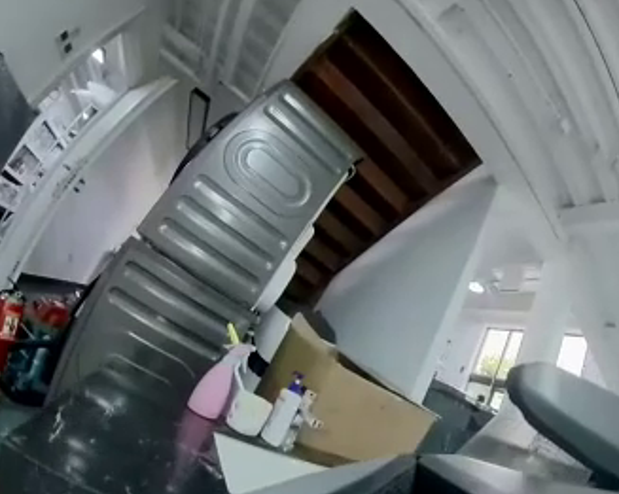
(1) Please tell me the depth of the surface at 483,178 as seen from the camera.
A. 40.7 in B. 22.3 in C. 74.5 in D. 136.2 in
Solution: C
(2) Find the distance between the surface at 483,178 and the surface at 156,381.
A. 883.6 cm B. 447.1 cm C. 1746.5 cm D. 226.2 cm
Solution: D
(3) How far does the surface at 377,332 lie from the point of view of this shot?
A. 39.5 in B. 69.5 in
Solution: B
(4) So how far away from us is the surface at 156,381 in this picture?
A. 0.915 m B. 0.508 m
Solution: A
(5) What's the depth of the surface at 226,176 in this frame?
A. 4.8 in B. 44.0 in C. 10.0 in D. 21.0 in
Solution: B
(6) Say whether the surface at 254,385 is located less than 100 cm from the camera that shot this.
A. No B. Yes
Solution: A
